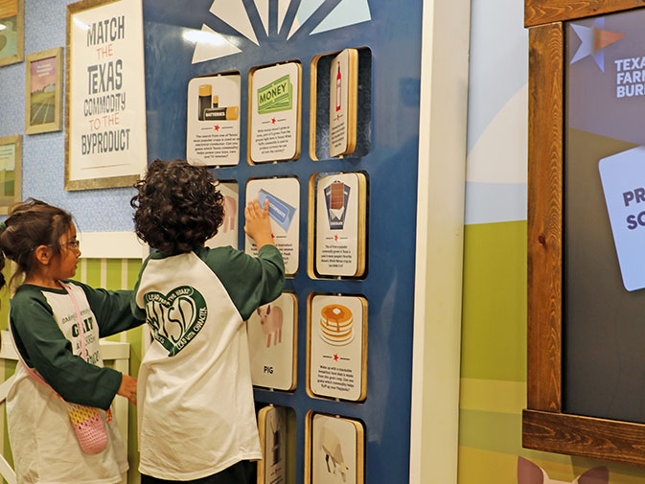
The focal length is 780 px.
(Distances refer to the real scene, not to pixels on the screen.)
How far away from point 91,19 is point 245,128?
1.27 meters

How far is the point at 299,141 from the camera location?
2043mm

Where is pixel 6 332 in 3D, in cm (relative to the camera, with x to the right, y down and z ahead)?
(-137, 39, 332)

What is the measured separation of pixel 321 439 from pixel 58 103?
1.93 m

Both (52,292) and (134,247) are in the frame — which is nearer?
(52,292)

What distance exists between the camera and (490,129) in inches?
76.9

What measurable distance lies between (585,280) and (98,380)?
1.32m

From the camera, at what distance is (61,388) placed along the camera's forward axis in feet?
7.00

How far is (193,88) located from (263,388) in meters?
0.89

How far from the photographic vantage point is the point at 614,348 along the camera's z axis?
1.59 meters

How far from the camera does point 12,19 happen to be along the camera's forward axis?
11.2 ft

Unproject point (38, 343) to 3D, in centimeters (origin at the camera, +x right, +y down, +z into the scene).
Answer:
(-78, 28, 212)

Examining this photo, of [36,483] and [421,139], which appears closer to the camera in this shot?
[421,139]

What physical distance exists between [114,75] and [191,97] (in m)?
0.85

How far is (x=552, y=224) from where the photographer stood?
5.38 feet

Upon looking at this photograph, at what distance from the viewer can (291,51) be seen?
2052 millimetres

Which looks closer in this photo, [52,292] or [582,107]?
[582,107]

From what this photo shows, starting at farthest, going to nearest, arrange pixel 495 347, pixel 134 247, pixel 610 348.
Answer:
pixel 134 247
pixel 495 347
pixel 610 348

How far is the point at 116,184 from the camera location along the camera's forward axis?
116 inches

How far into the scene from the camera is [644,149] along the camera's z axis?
1561 mm

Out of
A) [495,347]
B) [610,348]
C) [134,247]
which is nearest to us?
[610,348]

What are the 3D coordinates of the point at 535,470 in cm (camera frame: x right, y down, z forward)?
(51, 55, 188)

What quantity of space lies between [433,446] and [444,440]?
6 cm
